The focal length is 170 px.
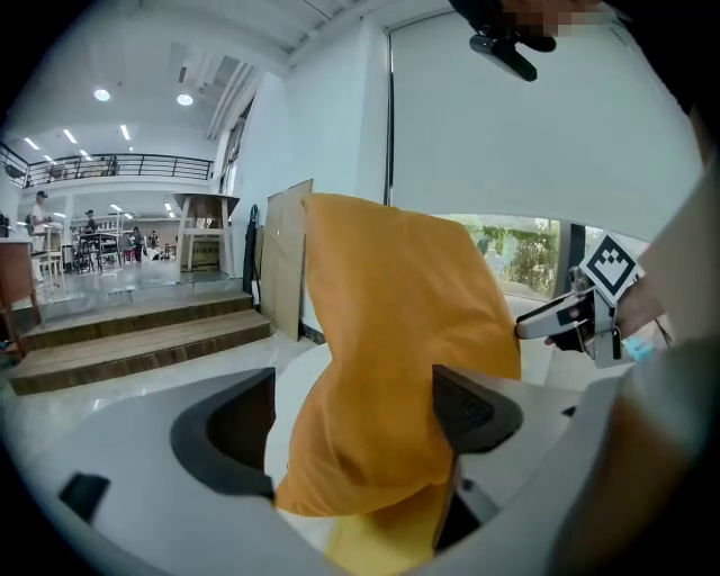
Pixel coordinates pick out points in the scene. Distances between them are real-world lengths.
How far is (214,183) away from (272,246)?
537.5 cm

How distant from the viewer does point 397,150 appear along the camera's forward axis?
2.650 ft

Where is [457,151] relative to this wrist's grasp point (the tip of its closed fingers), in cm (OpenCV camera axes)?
(45.7, -69.8, 50.5)

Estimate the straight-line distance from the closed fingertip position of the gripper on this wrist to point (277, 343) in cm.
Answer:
106.5

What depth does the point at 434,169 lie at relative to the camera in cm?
70.5

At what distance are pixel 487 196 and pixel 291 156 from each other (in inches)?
49.65

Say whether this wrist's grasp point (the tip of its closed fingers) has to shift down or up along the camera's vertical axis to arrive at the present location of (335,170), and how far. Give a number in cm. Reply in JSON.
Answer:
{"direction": "up", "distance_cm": 64.8}

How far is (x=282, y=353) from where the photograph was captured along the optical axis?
2.924ft

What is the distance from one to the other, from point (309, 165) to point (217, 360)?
1.241 meters

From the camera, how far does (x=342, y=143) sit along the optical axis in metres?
0.719

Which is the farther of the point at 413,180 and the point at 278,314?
the point at 278,314

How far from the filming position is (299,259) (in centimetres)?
98.0

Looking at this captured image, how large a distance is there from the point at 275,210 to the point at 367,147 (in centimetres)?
83.9

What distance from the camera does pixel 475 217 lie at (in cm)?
63.9

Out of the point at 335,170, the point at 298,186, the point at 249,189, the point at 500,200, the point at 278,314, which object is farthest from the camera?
the point at 249,189

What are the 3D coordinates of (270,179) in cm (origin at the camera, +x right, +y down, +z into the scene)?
(-76.8, -92.9, 123.0)

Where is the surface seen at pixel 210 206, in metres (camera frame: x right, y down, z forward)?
(-1.437, -0.778, 1.244)

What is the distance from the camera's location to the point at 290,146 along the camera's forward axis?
102.3cm

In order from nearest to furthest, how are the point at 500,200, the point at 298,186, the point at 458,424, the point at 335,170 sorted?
the point at 458,424 → the point at 500,200 → the point at 335,170 → the point at 298,186

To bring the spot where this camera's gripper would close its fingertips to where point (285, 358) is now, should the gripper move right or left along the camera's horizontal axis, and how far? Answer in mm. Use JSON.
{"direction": "left", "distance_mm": 418}

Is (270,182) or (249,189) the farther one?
(249,189)

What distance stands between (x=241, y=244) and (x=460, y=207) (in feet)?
5.645

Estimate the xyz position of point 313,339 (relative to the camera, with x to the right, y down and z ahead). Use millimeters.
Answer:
(-292, 334, 1031)

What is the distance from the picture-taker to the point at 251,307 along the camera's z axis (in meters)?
1.245

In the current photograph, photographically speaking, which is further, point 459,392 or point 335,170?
point 335,170

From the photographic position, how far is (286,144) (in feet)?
3.494

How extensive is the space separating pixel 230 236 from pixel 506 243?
1999mm
